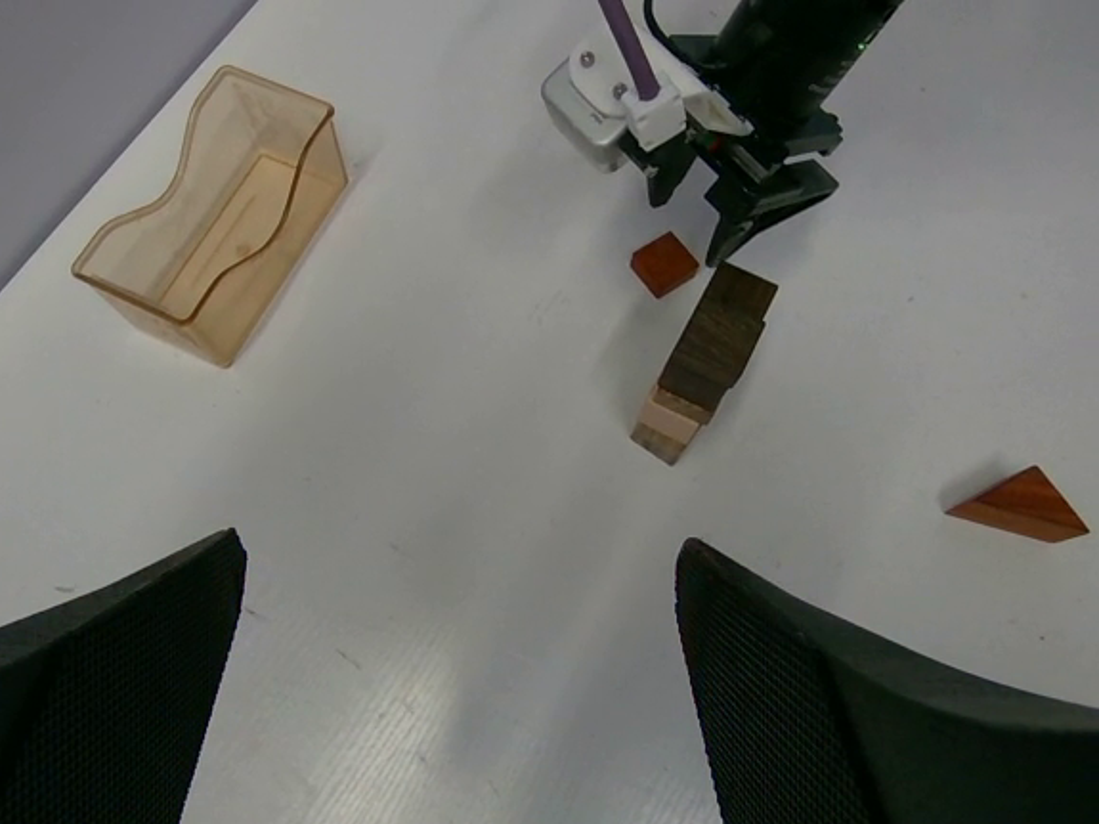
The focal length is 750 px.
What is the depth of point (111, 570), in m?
0.421
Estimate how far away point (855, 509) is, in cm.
41.8
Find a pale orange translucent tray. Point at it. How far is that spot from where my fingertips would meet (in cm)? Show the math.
Where the fingertips would meet: pixel (454, 552), depth ≈ 14.9 cm
Pale orange translucent tray: pixel (195, 262), depth ≈ 47.9 cm
Ahead = object depth − fingertip depth = 47.9 − 14.9 = 33.0 cm
Right of the fingertips ≈ -18.0 cm
Down from the fingertips ≈ -14.7 cm
Straight-line distance = √(ahead² + right² + down²) = √(33.0² + (-18.0)² + (-14.7)²) = 40.4 cm
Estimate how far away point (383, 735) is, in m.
0.390
